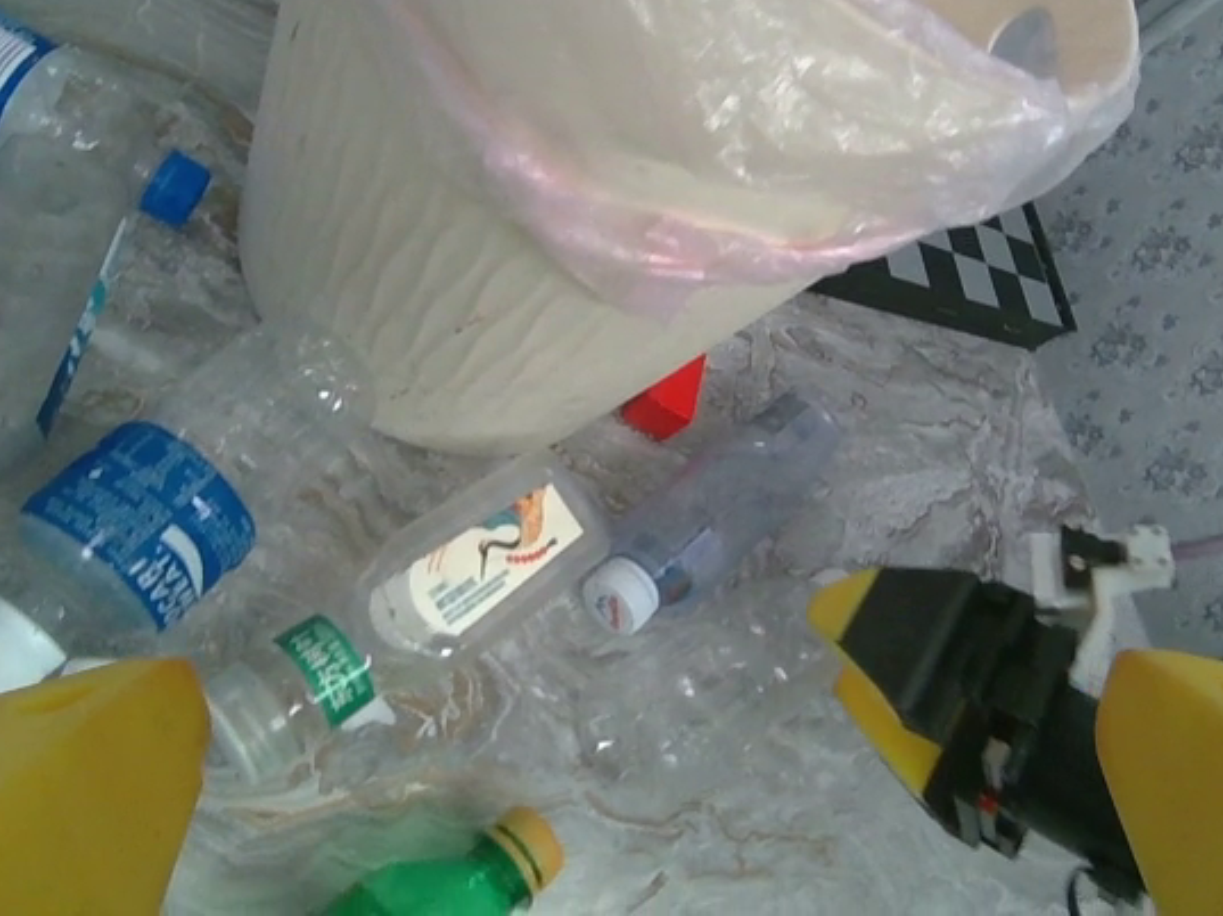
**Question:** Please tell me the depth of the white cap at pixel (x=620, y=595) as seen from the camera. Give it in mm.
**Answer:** 395

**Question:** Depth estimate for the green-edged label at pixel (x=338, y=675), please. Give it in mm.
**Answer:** 314

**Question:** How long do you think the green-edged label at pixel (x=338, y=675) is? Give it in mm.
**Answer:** 38

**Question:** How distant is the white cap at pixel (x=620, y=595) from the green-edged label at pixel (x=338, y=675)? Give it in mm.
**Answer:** 128

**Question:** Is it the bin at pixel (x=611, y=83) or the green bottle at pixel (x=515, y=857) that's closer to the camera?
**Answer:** bin

